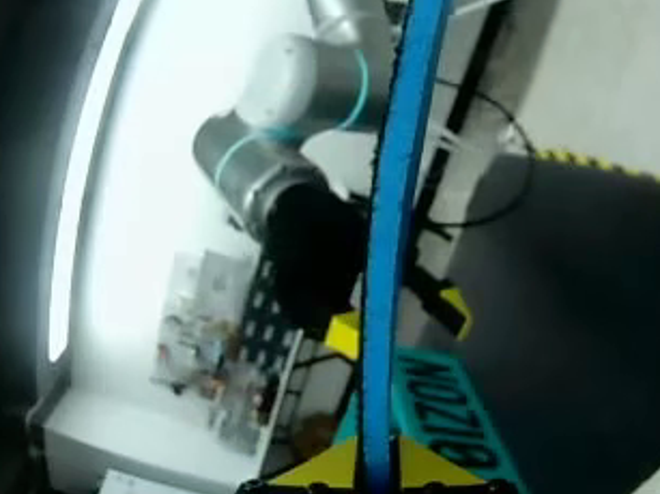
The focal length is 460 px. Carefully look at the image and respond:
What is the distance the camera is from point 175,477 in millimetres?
3081

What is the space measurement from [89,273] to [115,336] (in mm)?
551

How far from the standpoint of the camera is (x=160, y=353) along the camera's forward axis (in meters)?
3.413

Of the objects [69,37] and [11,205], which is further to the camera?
[11,205]

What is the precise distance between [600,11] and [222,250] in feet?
9.129

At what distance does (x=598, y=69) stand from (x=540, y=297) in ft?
5.506

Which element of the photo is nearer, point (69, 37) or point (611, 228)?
point (611, 228)

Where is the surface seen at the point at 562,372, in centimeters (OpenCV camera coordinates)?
(28.9, 15.7, 50.0)

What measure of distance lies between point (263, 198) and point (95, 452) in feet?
11.839

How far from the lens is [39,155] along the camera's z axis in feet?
8.585

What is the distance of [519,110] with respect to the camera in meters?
2.345

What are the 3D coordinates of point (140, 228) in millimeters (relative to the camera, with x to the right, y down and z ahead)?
(-1380, -142, 3105)

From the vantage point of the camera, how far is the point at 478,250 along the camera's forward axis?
2.718 feet

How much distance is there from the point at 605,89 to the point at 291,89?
1.791m

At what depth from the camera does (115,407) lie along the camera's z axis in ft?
11.401

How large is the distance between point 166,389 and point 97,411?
68.9cm

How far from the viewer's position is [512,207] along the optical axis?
29.22 inches

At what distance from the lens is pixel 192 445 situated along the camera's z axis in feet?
11.049

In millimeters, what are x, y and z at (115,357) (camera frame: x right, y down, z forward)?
(-1823, 895, 3432)

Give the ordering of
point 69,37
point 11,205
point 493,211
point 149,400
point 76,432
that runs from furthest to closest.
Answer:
point 149,400 > point 76,432 > point 11,205 > point 69,37 > point 493,211

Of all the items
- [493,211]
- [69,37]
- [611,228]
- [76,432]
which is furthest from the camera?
[76,432]

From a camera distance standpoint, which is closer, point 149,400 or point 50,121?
point 50,121

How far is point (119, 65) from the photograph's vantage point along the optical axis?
2790 millimetres
